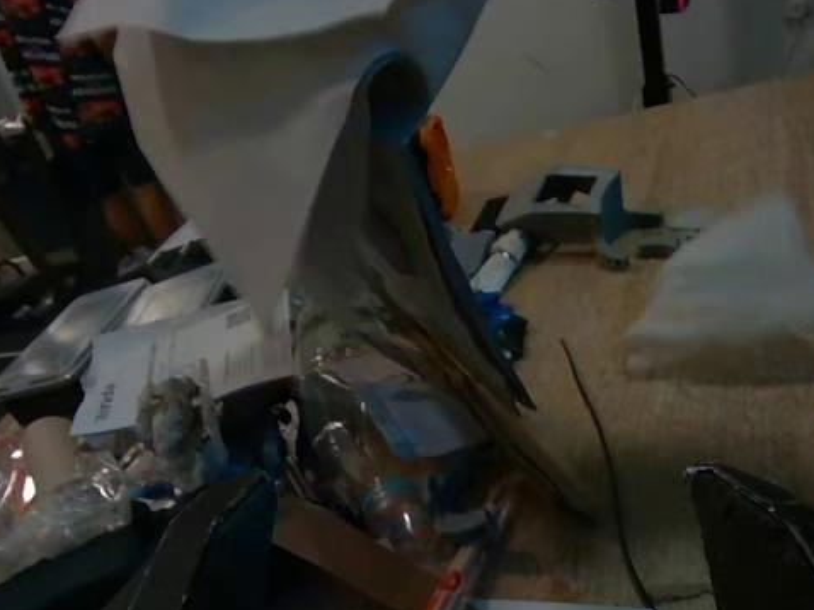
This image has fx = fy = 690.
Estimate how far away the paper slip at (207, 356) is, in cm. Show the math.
Real size ≈ 13.5 cm
Edges: (85, 388), (290, 336)
Apparent size = √((290 - 85)² + (388 - 336)²) = 211 px
Distance from the camera = focal length × real size / apparent size = 690 × 13.5 / 211 = 44.1 cm
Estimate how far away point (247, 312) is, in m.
0.455
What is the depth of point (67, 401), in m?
0.514
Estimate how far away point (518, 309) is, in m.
0.457
